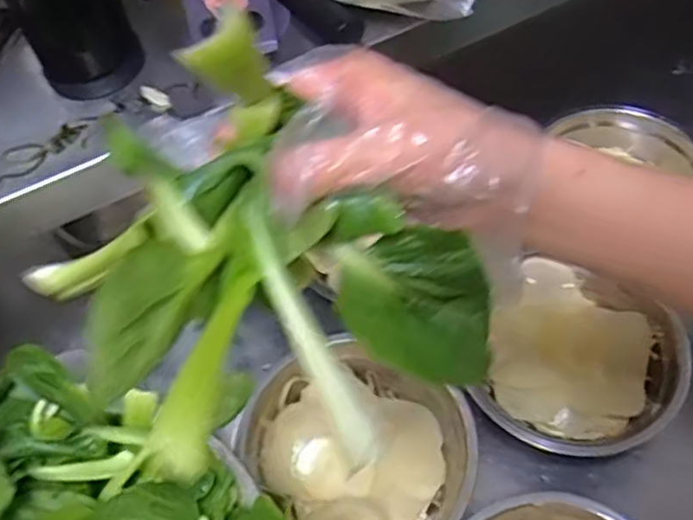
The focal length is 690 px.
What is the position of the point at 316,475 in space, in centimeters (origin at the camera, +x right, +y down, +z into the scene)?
(-2.4, 17.3, 59.1)

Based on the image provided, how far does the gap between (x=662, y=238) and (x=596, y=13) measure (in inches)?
18.29

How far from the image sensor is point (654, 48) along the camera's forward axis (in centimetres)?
77.9

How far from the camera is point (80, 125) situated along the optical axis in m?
0.477

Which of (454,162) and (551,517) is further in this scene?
(551,517)

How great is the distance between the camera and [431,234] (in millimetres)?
270

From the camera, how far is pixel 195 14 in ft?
1.549

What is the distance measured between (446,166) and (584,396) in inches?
16.47

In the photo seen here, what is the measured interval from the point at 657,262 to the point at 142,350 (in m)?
0.243

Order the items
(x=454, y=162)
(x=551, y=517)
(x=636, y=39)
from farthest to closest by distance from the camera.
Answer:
(x=636, y=39) > (x=551, y=517) > (x=454, y=162)

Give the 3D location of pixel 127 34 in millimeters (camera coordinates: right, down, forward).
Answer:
(-159, -166, 493)

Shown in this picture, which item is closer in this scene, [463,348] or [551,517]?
[463,348]

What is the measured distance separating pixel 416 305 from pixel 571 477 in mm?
396

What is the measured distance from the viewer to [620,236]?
316mm

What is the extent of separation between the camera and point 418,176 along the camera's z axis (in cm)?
25.8

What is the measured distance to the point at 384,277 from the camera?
28.0 cm

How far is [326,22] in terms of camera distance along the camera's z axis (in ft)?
1.638

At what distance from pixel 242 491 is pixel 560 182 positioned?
0.256 meters

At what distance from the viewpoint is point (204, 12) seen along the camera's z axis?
0.468 meters

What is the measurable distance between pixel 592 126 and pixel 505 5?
0.771ft

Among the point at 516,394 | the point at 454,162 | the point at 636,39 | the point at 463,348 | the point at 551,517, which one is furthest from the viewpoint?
the point at 636,39

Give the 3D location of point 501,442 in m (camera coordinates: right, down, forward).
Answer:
(0.135, 0.156, 0.621)

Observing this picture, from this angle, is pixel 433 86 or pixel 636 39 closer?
pixel 433 86
